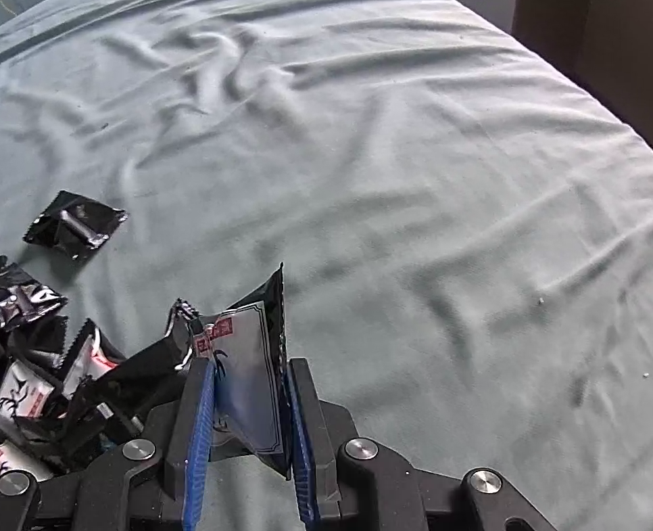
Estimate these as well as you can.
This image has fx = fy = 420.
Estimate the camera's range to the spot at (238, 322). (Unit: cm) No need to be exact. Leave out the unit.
11

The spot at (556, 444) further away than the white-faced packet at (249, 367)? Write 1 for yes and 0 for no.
1

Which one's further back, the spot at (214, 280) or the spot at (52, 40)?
spot at (52, 40)

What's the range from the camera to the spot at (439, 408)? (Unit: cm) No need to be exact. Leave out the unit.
21

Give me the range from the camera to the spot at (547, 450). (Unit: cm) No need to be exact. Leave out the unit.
19

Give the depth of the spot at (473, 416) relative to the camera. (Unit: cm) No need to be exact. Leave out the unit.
20

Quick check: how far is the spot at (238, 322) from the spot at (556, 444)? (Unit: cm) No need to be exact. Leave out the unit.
19

